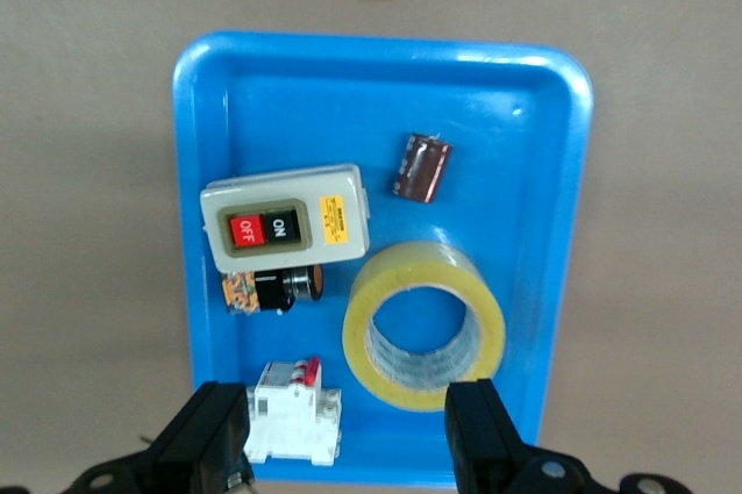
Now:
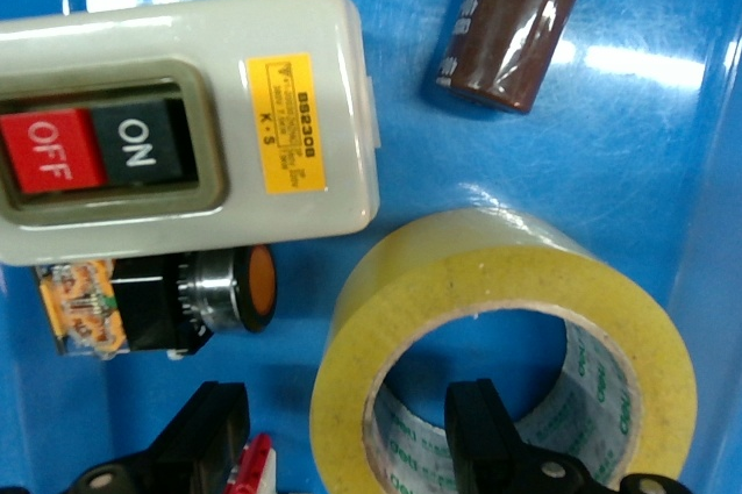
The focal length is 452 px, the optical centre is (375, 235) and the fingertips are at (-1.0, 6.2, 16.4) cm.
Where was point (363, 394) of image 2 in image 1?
[364, 324]
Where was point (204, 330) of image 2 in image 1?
[289, 301]
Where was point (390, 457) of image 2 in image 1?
[377, 356]
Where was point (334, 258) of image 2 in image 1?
[350, 267]
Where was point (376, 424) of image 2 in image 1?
[370, 339]
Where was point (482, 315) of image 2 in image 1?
[411, 290]
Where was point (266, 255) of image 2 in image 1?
[319, 268]
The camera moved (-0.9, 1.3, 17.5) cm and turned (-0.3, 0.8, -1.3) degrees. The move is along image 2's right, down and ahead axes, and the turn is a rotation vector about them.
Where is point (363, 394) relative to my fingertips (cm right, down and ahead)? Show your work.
In image 1: (364, 324)
Lens distortion: small
Without the rotation = (364, 324) rotated by (0.3, -0.8, 1.3) degrees = (356, 321)
Shift in y = 321 - 394 = -73 px
Pixels from centre = 321 - 235 = 86 px
Depth = (focal length · move down - pixels from centre · move ahead) / shift = (452 · 1.3 - 86 · 17.5) / (-73) = (587.6 - 1505) / (-73) = -917.4 / (-73) = 12.6 cm
Right of the camera = (x - centre x) · depth / focal length = (363 - 375) · 12.6 / 452 = -0.3 cm
Down from the camera = (y - centre y) · depth / focal length = (394 - 235) · 12.6 / 452 = 4.4 cm
Offset = (right, down, depth) - fingertips = (-0.3, 4.4, 12.6) - (-1.0, 6.2, 16.4) = (0.7, -1.8, -3.8) cm
Between the fingers? no
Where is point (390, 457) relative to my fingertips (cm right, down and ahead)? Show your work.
In image 1: (377, 356)
Lens distortion: small
Without the rotation = (377, 356) rotated by (0.3, -0.8, 1.3) degrees = (368, 353)
Shift in y = 353 - 457 = -104 px
Pixels from centre = 353 - 235 = 118 px
Depth = (focal length · move down - pixels from centre · move ahead) / shift = (452 · 1.3 - 118 · 17.5) / (-104) = (587.6 - 2065) / (-104) = -1477.4 / (-104) = 14.2 cm
Right of the camera = (x - centre x) · depth / focal length = (390 - 375) · 14.2 / 452 = 0.5 cm
Down from the camera = (y - centre y) · depth / focal length = (457 - 235) · 14.2 / 452 = 7.0 cm
Offset = (right, down, depth) - fingertips = (0.5, 7.0, 14.2) - (-1.0, 6.2, 16.4) = (1.5, 0.8, -2.2) cm
Between the fingers? yes
